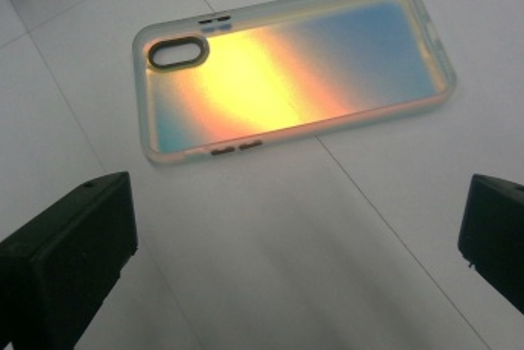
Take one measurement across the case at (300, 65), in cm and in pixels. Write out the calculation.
True span ≈ 15.7 cm
Opposite edges: (137, 99), (439, 38)
Span in pixels = √((439 − 137)² + (99 − 38)²) = 308 px
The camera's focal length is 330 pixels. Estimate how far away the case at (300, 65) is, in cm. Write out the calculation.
Depth = focal length × true span / span in pixels = 330 × 15.7 / 308 = 16.8 cm
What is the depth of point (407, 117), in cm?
15.5
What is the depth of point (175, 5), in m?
0.185
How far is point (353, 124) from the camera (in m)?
0.156
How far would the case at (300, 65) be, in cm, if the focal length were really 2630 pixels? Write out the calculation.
Depth = focal length × true span / span in pixels = 2630 × 15.7 / 308 = 134.1 cm
